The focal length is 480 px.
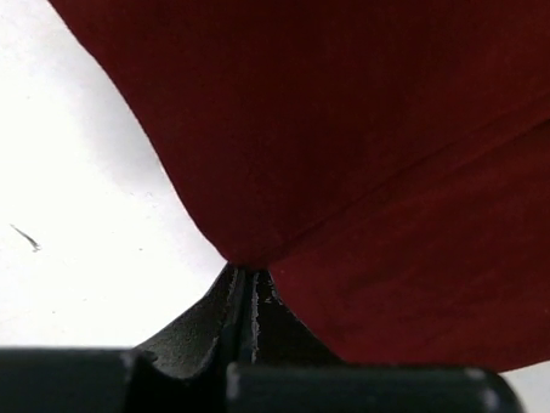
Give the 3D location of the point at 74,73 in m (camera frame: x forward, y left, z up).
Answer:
(0.143, 0.061, 0.040)

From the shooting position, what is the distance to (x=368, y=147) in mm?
152

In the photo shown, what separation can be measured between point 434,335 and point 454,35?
13.2 centimetres

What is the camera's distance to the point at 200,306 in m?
0.102

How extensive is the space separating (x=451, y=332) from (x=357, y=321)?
0.044m

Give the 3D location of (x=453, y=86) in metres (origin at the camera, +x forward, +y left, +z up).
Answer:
(0.142, -0.053, 0.036)

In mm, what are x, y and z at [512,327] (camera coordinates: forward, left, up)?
(208, -105, -53)

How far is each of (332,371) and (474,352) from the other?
0.210 meters

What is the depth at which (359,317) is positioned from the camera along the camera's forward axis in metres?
0.201

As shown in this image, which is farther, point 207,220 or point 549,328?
point 549,328

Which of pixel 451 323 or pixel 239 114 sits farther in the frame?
pixel 451 323

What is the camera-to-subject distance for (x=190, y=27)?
0.128m

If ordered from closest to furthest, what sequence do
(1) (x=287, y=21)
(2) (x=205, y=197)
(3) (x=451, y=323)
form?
(1) (x=287, y=21)
(2) (x=205, y=197)
(3) (x=451, y=323)

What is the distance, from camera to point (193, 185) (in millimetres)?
157

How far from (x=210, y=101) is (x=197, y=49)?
1.6 centimetres

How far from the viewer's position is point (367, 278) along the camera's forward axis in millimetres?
188

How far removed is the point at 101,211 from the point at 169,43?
2.87 inches

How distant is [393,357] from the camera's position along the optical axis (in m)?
0.218

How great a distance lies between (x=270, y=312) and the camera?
9.9cm

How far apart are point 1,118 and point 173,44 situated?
6.5cm

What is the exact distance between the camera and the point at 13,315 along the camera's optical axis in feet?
0.670

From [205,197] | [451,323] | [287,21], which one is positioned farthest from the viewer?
[451,323]

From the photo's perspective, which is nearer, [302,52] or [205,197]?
[302,52]
